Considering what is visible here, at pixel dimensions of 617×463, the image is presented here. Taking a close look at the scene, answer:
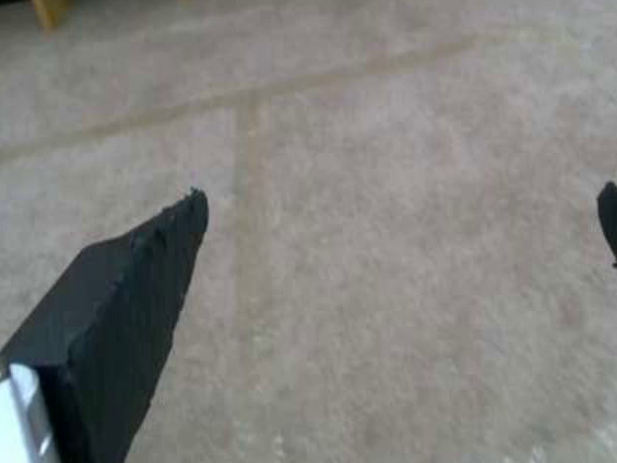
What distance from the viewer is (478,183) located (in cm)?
60.0

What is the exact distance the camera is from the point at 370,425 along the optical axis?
42.4 centimetres

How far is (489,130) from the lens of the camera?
0.671 metres

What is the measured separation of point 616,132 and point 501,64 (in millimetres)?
225

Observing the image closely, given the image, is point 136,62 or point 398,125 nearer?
point 398,125

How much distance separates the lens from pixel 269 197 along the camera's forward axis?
0.663m

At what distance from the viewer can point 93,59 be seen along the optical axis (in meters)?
1.093

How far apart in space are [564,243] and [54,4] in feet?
4.272

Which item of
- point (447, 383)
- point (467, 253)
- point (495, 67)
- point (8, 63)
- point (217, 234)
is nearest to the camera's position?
point (447, 383)

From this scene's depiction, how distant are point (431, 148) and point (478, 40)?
295 millimetres

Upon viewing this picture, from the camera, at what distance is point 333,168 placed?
680 millimetres

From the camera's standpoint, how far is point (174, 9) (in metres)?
1.222

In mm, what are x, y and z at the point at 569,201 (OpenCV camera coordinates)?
(316, -26, 547)

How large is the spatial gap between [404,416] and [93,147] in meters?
0.643

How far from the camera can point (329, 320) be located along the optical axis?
1.670 ft

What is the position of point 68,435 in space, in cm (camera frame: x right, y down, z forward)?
(-3.5, 2.3, 7.7)

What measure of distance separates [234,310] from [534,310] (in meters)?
0.318

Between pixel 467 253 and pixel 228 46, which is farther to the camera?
pixel 228 46

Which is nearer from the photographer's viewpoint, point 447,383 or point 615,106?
point 447,383

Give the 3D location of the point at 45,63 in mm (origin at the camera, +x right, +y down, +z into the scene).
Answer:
(-570, -278, 1119)

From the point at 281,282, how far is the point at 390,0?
26.70 inches

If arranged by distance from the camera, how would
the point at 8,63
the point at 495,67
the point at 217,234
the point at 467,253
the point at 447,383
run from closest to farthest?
the point at 447,383
the point at 467,253
the point at 217,234
the point at 495,67
the point at 8,63

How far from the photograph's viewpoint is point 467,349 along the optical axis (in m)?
0.451
